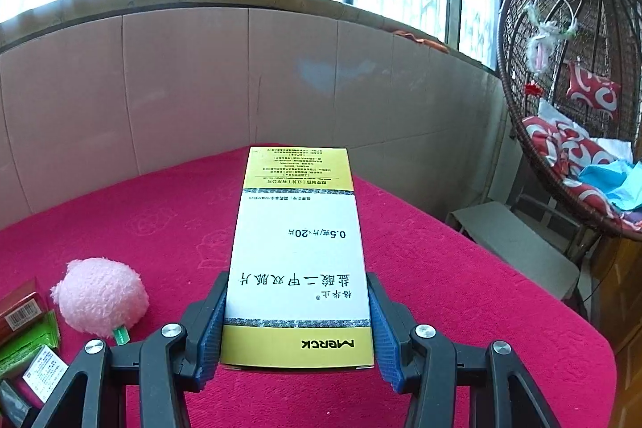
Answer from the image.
Q1. Is the horizontal gap from the pink plush to the right edge bigger than half the image width?
A1. Yes

Q2. A vertical line starts at the photo's centre and slides sideways. To reach a side edge without ever crossing the pink plush, which way should it slide, right or left?
A2. Right

